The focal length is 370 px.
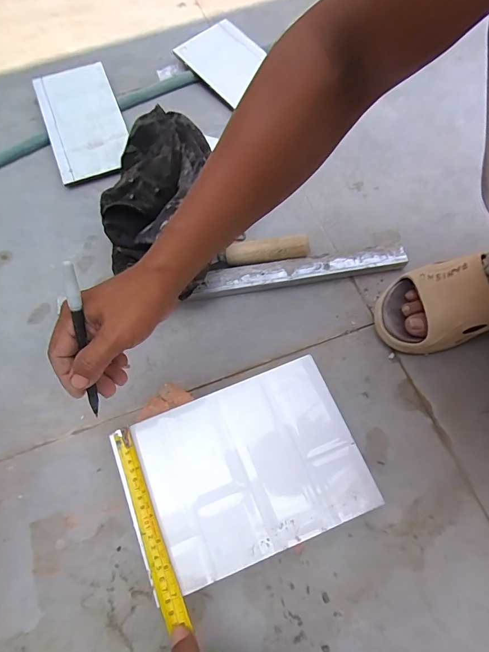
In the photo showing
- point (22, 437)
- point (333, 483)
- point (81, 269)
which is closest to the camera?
point (333, 483)

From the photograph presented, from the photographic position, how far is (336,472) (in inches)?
15.46

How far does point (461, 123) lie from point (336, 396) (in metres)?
0.54

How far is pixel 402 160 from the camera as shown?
2.129 feet

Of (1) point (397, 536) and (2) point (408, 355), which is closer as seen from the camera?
(1) point (397, 536)

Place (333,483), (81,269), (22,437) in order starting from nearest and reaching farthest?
(333,483) < (22,437) < (81,269)

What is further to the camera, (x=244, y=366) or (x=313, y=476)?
(x=244, y=366)

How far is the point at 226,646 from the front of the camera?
373 mm

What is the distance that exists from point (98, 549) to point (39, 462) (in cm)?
13.3

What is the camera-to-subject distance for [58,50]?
0.78 m

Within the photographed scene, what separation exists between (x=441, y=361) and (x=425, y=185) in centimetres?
31.3

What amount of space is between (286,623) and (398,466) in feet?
0.70

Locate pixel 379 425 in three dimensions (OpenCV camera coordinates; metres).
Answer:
(0.172, 0.128, 0.470)

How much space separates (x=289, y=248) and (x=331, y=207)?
0.419 ft

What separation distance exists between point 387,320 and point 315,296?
4.20 inches

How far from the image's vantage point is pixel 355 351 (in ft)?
1.67

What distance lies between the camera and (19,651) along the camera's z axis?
1.230 feet

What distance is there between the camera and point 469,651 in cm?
36.6

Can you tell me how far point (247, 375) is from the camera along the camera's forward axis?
19.64 inches

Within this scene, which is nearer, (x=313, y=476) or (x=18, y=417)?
(x=313, y=476)

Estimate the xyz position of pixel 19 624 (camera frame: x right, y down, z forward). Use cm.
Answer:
(-24.7, 32.9, 38.6)

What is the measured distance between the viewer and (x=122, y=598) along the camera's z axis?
394 mm

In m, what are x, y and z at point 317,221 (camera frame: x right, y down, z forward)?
(0.114, -0.162, 0.602)
